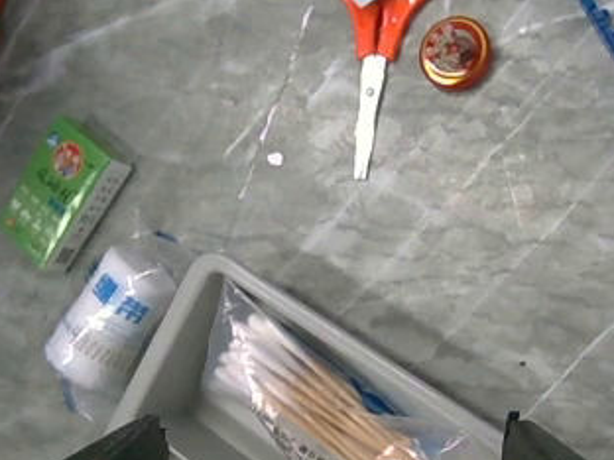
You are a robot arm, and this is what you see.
How much is the width of the small round tin at (457, 44) (inches)?
Answer:
About 1.0 inches
I'm wondering whether the green packet at (73, 177) is less wide than 3 inches. Write 1 for yes and 0 for no.
Answer:
1
So how far is the small round tin at (457, 44) from the green packet at (73, 177) (inches)?
Answer:
About 6.5 inches
